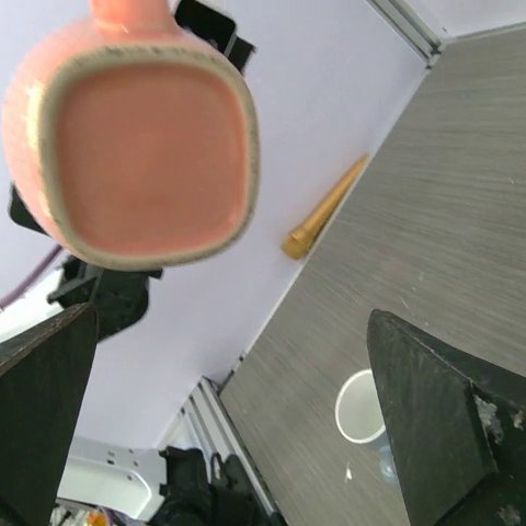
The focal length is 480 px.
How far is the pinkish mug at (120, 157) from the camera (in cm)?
10.6
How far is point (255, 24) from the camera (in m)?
0.75
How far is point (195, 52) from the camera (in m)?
0.10
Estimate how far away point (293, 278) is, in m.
0.82
